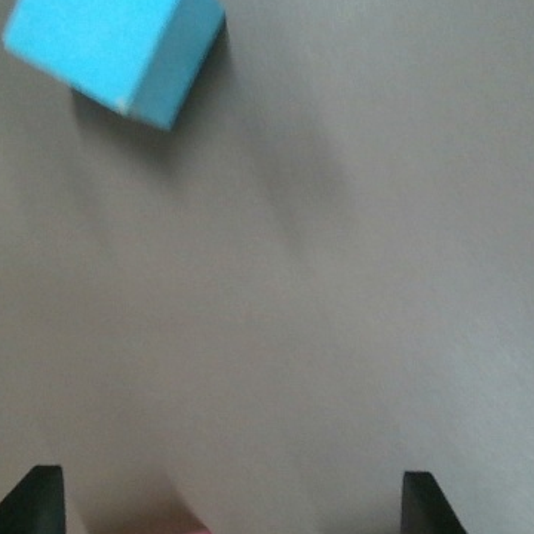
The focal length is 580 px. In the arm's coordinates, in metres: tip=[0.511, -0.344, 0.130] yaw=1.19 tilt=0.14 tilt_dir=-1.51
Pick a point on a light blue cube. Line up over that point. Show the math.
Light blue cube: at (111, 17)
Where the gripper would land: (284, 365)
Gap right in the picture ≈ -0.057 m
Gap up in the picture ≈ 0.157 m
Picture right, in the arm's axes = (cos(yaw), sin(yaw)) = (cos(1.19), sin(1.19)) = (0.372, 0.928)
Picture up, in the arm's axes = (-sin(yaw), cos(yaw)) = (-0.928, 0.372)
Move = gap right × picture right + gap up × picture up = -0.057 × (0.372, 0.928) + 0.157 × (-0.928, 0.372) = (-0.167, 0.006) m
New position = tip + move = (0.511, -0.344) + (-0.167, 0.006) = (0.344, -0.338) m
Distance to move = √((-0.167)² + 0.006²) = 0.167 m
Lined up already (within 0.02 m)? 0.167 ≥ 0.02, so no
